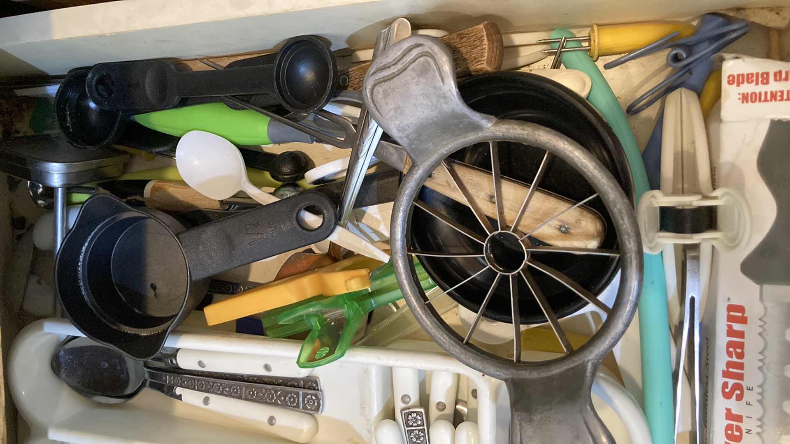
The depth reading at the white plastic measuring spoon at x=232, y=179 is 33 cm.
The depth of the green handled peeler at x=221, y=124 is 33 cm.
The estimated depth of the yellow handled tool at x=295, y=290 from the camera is 31 cm.
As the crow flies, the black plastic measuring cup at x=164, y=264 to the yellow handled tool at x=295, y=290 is 9 cm.
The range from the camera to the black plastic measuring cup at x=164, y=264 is 35 cm.
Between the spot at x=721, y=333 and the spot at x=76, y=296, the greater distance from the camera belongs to the spot at x=76, y=296.
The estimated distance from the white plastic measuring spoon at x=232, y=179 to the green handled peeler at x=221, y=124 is 3 cm.
